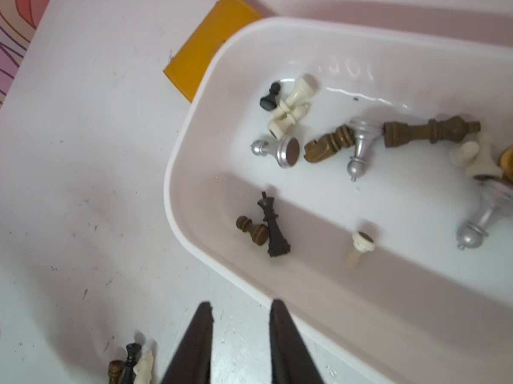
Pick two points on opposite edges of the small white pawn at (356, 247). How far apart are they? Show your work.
Actual span: about 2.3 cm
Opposite edges: (346, 258), (368, 236)
Span in the image = sqrt((368 - 346)^2 + (258 - 236)^2) = 31 px
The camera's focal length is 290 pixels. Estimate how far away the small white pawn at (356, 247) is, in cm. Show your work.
Depth = focal length * actual span / span in the image = 290 * 2.3 / 31 = 21.5 cm
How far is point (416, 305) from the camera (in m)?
0.188
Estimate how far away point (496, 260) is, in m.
0.176
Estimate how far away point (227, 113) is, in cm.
25.5
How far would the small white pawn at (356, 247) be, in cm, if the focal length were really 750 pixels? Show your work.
Depth = focal length * actual span / span in the image = 750 * 2.3 / 31 = 55.6 cm
